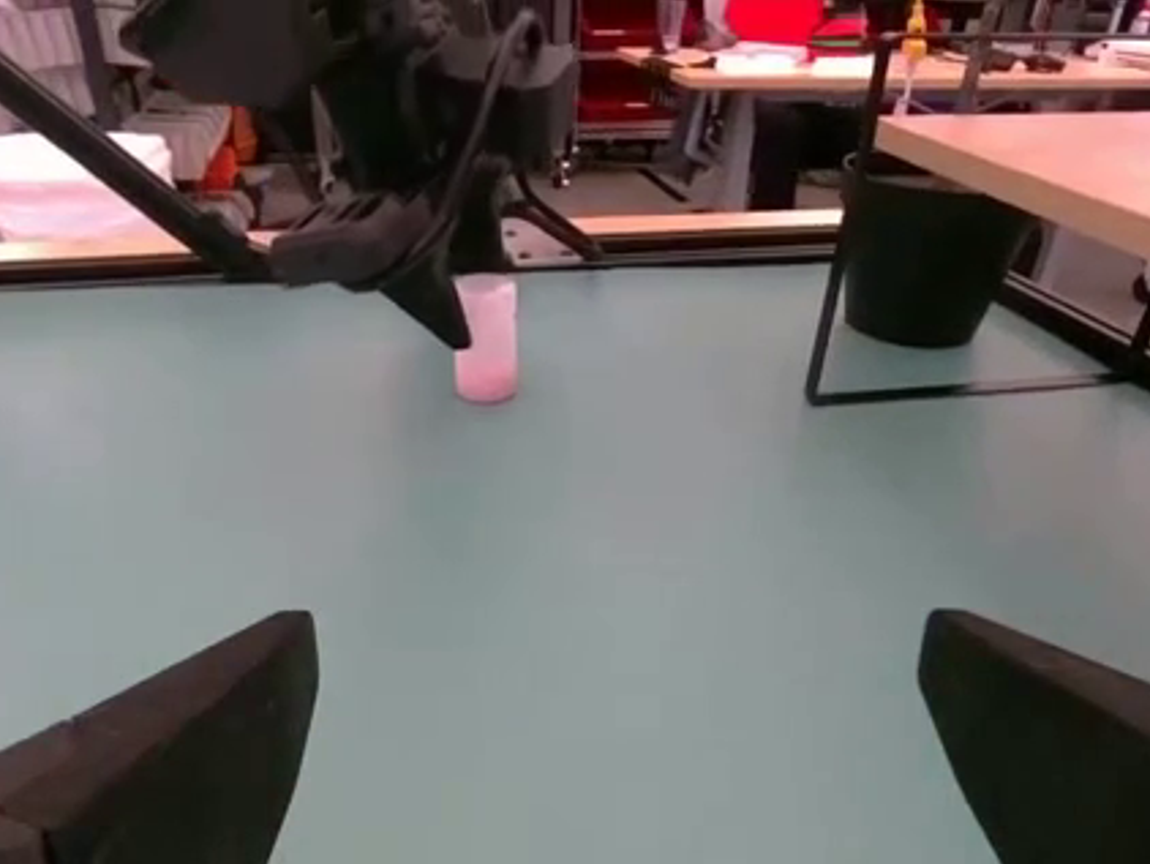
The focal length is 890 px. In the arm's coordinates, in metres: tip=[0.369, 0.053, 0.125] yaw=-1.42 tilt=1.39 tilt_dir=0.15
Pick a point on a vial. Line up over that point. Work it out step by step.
Vial: at (480, 344)
Spot straight below the gripper: below the image
Error right in the image ≈ -0.039 m
Error up in the image ≈ 0.342 m
Image right, in the arm's axes = (cos(yaw), sin(yaw)) = (cos(-1.42), sin(-1.42)) = (0.150, -0.989)
Image up, in the arm's axes = (-sin(yaw), cos(yaw)) = (0.989, 0.150)
Move = error right * image right + error up * image up = -0.039 * (0.150, -0.989) + 0.342 * (0.989, 0.150) = (0.332, 0.090) m
Target = tip + move = (0.369, 0.053) + (0.332, 0.090) = (0.701, 0.143) m
Length of the move = sqrt(0.332^2 + 0.090^2) = 0.344 m
Lined up before moving (within 0.02 m)? 0.344 >= 0.02, so no
